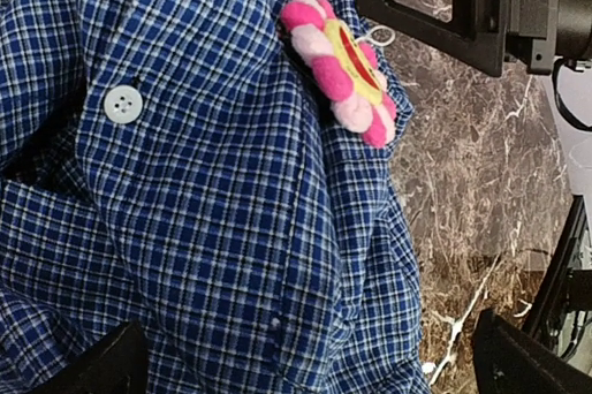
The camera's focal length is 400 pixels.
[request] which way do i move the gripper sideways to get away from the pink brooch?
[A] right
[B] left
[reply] [B]
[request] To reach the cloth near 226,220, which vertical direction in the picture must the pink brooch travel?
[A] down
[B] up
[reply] [A]
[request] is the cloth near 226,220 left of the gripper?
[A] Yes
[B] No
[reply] [A]
